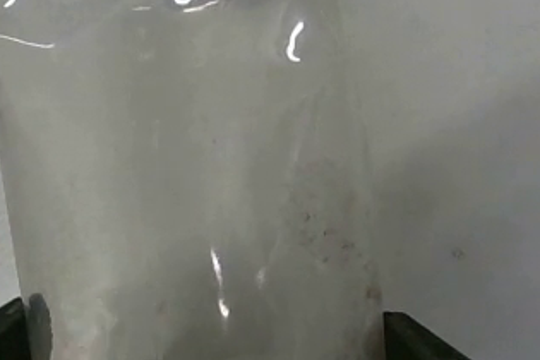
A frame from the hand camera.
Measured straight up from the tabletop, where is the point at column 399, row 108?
It's 0.000 m up.
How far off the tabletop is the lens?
It's 0.197 m up.
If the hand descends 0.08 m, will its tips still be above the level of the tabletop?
Nope.
